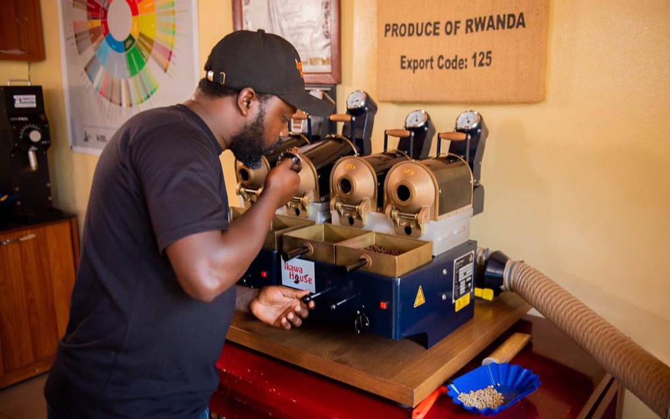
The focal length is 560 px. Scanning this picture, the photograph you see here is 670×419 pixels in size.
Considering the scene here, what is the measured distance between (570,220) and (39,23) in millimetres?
3083

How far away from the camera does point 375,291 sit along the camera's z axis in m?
1.30

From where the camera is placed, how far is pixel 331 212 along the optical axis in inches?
61.2

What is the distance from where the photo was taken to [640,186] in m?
1.51

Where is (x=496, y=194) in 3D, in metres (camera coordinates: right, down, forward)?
(0.52, -0.05, 1.77)

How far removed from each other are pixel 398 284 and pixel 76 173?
2621mm

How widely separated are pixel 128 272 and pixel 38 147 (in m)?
2.36

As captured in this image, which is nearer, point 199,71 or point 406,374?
point 406,374

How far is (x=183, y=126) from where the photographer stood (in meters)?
1.00

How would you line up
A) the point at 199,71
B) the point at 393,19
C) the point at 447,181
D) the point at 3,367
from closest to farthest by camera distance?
the point at 447,181 → the point at 393,19 → the point at 199,71 → the point at 3,367

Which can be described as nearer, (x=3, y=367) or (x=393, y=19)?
(x=393, y=19)

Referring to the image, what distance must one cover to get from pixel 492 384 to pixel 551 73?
889mm

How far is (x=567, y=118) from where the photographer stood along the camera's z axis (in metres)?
1.59

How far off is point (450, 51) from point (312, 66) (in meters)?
0.56

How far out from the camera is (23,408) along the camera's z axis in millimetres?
2760

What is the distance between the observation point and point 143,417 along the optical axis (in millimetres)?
1101

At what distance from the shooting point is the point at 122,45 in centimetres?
275

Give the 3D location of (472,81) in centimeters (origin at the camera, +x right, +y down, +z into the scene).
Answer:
(42, -39, 170)

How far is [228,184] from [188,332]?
1397mm

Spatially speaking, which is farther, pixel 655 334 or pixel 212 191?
pixel 655 334

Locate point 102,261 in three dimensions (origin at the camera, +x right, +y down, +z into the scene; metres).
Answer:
(-0.45, 0.10, 1.07)

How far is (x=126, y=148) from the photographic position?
1000 mm

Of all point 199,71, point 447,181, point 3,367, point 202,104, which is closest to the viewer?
point 202,104
